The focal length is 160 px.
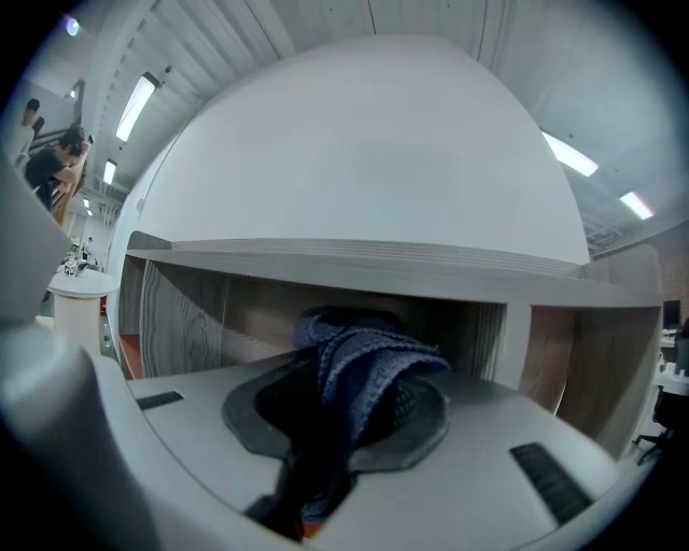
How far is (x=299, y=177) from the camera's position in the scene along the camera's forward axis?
0.834 feet

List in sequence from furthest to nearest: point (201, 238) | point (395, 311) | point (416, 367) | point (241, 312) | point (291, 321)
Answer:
point (201, 238) > point (241, 312) > point (291, 321) > point (395, 311) > point (416, 367)

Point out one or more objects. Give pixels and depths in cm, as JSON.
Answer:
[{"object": "cloth", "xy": [365, 361], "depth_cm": 7.4}]

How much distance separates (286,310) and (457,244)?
237 millimetres

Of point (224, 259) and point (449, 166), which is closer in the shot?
point (224, 259)

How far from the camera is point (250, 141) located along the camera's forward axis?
0.336m

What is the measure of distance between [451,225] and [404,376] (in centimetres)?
19.1

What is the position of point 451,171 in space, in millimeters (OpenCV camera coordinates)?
(160, -145, 189)

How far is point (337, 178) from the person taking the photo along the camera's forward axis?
0.233 metres

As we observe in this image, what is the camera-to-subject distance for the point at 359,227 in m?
0.210

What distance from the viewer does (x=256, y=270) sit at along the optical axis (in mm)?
69

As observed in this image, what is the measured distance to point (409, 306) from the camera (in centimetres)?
17.3

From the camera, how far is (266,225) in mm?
252

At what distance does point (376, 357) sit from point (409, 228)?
16.7 centimetres

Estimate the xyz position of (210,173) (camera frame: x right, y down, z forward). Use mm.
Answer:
(-393, -291, 363)

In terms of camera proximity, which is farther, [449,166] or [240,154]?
[240,154]

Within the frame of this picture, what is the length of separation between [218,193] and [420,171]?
440 mm

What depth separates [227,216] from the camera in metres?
0.289
